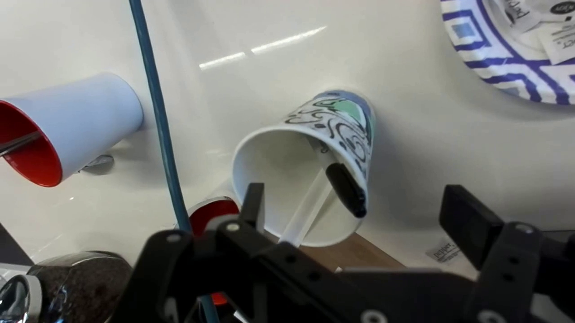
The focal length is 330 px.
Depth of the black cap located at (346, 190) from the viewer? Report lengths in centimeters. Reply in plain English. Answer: The estimated depth of the black cap located at (346, 190) from the camera is 18.1 cm.
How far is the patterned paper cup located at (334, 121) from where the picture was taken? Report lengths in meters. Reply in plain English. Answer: The patterned paper cup located at (334, 121) lies at roughly 0.201 m from the camera.
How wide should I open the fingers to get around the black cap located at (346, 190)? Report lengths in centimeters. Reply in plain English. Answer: The span of the black cap located at (346, 190) from edge to edge is 1.3 cm.
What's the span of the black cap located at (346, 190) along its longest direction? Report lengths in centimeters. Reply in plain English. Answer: In real life, the black cap located at (346, 190) is about 3.6 cm long.
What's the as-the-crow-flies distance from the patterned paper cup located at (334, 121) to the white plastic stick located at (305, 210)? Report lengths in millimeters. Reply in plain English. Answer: From the patterned paper cup located at (334, 121) to the white plastic stick located at (305, 210) it is 60 mm.
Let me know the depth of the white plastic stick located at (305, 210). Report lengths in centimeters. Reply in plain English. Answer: The camera sees the white plastic stick located at (305, 210) at a depth of 21.4 cm.
